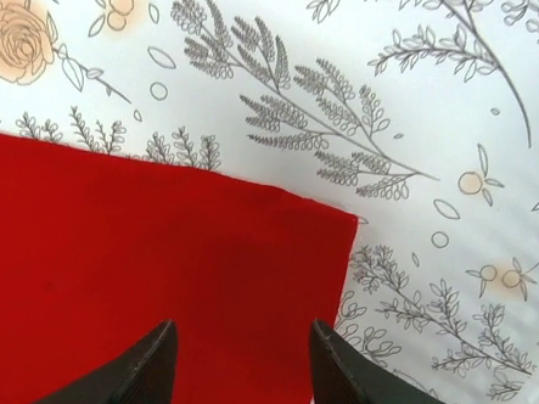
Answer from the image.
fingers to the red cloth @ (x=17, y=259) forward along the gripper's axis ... 42 mm.
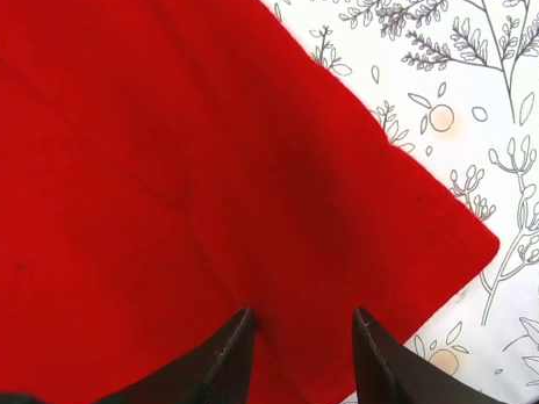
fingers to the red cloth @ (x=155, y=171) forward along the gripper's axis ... 39 mm.
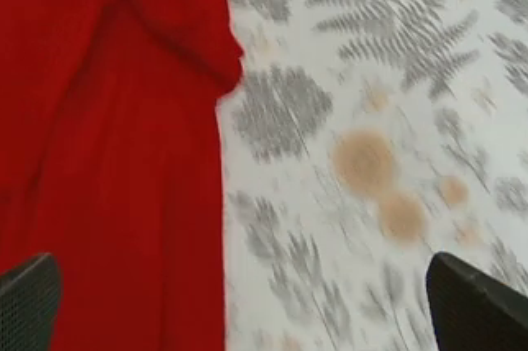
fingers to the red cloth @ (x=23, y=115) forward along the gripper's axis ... 178 mm.
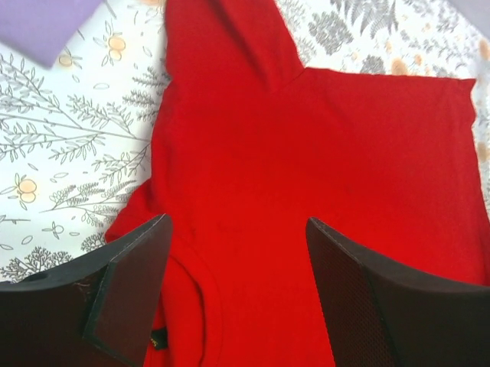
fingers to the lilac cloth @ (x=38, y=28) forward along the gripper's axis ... 134 mm.
